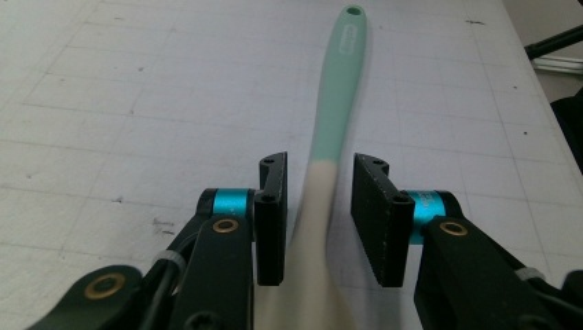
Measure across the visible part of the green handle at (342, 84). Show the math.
Physical size ≈ 1.7 cm
Endpoints: (321, 80), (356, 87)
Apparent size = √((356 - 321)² + (87 - 80)²) = 36 px
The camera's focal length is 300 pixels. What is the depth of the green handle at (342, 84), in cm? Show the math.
Depth = focal length · physical size / apparent size = 300 · 1.7 / 36 = 14.2 cm
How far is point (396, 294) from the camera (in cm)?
9.7
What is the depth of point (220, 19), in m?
0.166
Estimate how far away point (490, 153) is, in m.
0.127
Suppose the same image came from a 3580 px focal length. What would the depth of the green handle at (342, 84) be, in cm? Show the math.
Depth = focal length · physical size / apparent size = 3580 · 1.7 / 36 = 169.1 cm
